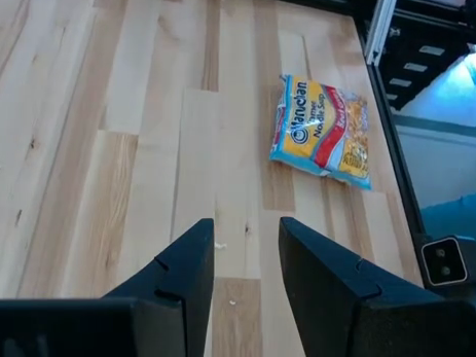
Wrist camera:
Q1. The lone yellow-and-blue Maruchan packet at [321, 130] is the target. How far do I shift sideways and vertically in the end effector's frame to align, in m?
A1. Shift 0.108 m to the right and 0.024 m down.

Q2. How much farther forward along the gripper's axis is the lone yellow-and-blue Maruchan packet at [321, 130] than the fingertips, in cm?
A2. 27.3 cm.

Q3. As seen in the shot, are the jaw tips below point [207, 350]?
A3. No.

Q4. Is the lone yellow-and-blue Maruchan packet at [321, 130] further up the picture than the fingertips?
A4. Yes.

